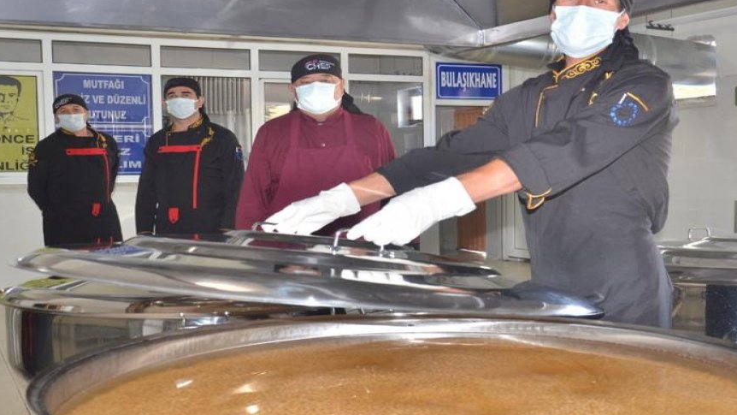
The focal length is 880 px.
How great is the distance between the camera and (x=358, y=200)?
79.2 inches

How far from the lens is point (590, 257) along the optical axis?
1789mm

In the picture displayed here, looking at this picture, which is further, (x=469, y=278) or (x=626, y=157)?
(x=626, y=157)

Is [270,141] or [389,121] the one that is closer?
[270,141]

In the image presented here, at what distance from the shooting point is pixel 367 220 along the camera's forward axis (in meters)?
1.58

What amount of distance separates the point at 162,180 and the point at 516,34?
2.02 m

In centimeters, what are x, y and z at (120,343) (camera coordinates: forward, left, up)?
(134, 37, -20)

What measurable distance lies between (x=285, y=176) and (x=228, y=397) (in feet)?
6.83

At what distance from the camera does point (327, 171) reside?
3293mm

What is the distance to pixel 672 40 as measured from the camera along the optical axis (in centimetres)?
739

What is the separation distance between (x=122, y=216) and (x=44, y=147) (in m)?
3.69

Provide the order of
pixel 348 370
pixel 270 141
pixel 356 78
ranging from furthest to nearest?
pixel 356 78
pixel 270 141
pixel 348 370

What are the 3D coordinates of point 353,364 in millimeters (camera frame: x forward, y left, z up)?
(1433, 24, -254)

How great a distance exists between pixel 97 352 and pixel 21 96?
24.7 ft

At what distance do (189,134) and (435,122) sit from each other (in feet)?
18.5

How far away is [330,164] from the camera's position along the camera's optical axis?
3296 mm

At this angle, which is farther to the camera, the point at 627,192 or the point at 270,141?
the point at 270,141

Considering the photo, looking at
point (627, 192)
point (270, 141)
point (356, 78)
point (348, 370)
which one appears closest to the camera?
point (348, 370)

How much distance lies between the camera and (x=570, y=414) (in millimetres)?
1150

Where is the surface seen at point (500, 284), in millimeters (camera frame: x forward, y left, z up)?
(1496, -226, -131)

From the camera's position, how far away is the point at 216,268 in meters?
1.27

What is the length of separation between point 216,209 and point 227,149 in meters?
0.29

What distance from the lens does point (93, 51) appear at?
8.40m
